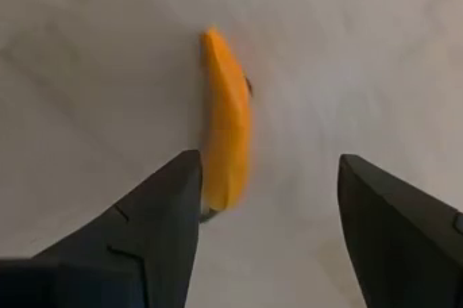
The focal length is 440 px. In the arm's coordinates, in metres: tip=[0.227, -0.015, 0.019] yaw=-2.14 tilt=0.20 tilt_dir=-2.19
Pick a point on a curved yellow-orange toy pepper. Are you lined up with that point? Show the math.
Curved yellow-orange toy pepper: at (226, 150)
Going straight down, the gripper lands at: (253, 129)
Offset right in the image ≈ -0.009 m
Offset up in the image ≈ -0.007 m
Image right, in the arm's axes = (cos(yaw), sin(yaw)) = (cos(-2.14), sin(-2.14)) = (-0.539, -0.842)
Image up, in the arm's axes = (-sin(yaw), cos(yaw)) = (0.842, -0.539)
Move = offset right × image right + offset up × image up = -0.009 × (-0.539, -0.842) + (-0.007) × (0.842, -0.539) = (-0.001, 0.011) m
New position = tip + move = (0.227, -0.015) + (-0.001, 0.011) = (0.226, -0.004) m
Length of the move = √((-0.001)² + 0.011²) = 0.011 m
Lined up (within 0.02 m)? 0.011 < 0.02, so yes
